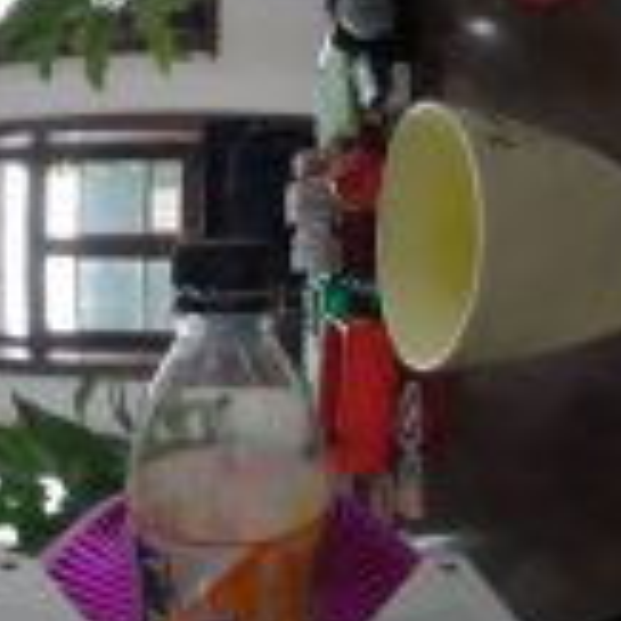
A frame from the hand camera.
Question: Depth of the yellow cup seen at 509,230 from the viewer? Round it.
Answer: The depth is 5in.

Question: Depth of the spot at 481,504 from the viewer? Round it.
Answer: The depth is 11in.

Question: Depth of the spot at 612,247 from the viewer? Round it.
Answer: The depth is 5in.

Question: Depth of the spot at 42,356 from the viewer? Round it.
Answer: The depth is 133in.

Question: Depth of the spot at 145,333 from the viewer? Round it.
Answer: The depth is 147in.

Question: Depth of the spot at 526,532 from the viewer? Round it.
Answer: The depth is 9in.

